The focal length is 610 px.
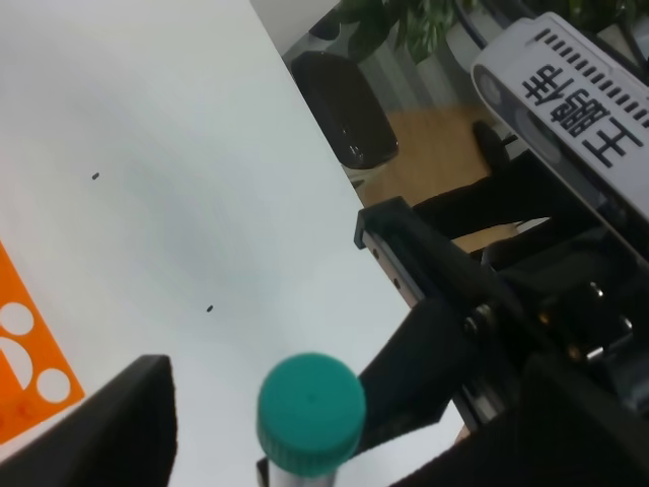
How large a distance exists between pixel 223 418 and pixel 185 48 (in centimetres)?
36.6

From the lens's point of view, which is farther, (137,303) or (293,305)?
(293,305)

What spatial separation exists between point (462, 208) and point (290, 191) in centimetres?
85.0

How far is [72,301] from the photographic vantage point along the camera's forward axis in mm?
390

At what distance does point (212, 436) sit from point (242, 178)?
252 millimetres

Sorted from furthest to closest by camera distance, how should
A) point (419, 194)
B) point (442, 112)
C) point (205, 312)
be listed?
1. point (442, 112)
2. point (419, 194)
3. point (205, 312)

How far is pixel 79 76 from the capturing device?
0.485 metres

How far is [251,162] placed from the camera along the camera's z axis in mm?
607

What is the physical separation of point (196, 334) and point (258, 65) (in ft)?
1.208

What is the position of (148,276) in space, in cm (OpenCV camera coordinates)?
(-12.6, 2.6, 44.5)

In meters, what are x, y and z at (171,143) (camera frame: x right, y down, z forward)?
(-0.130, -0.083, 0.531)

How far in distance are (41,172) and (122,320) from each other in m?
0.113

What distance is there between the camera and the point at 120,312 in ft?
1.354

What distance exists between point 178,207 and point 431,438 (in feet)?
1.101

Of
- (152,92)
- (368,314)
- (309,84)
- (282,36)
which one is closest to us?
(152,92)

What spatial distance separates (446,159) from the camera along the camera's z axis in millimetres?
2759

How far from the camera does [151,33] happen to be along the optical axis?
0.581 meters

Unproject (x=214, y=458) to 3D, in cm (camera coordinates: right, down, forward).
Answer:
(-7.2, 14.5, 41.4)

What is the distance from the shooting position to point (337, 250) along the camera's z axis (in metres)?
0.649

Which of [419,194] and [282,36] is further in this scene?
[419,194]

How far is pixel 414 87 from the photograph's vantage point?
2856 mm

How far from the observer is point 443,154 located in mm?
2760
